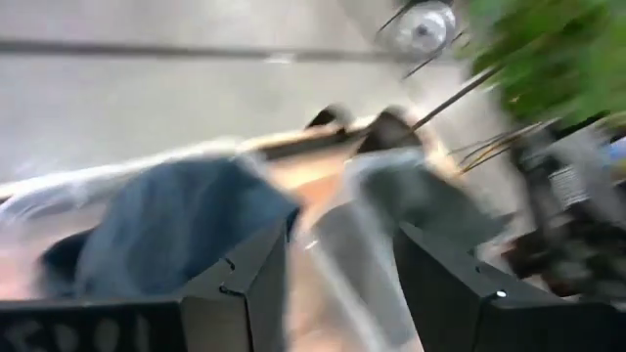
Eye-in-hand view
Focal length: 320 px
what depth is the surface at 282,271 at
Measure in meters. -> 0.093 m
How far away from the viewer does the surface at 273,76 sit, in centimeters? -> 225.1 cm
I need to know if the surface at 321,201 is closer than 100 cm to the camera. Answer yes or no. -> yes
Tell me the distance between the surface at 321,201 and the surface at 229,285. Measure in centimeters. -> 48.6 cm
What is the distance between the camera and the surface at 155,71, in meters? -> 1.742 m
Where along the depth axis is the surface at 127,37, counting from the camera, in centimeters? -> 176.2 cm
